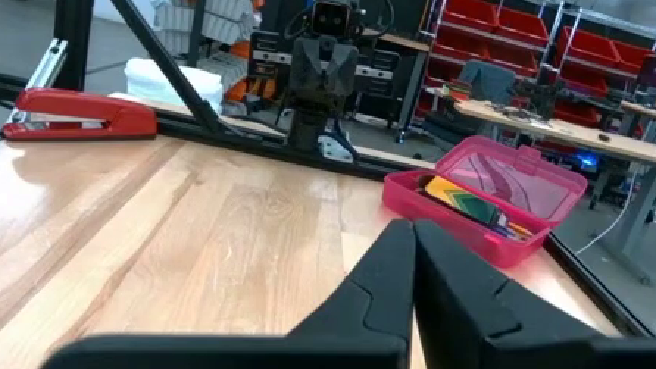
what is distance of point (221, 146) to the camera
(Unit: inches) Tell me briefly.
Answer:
It's roughly 29.5 inches from the lens.
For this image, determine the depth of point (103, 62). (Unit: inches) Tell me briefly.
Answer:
I'd estimate 151.0 inches.
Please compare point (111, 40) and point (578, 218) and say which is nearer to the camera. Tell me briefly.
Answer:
Point (578, 218) is closest.
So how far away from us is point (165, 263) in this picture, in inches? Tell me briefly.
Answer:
The camera is 17.0 inches from point (165, 263).
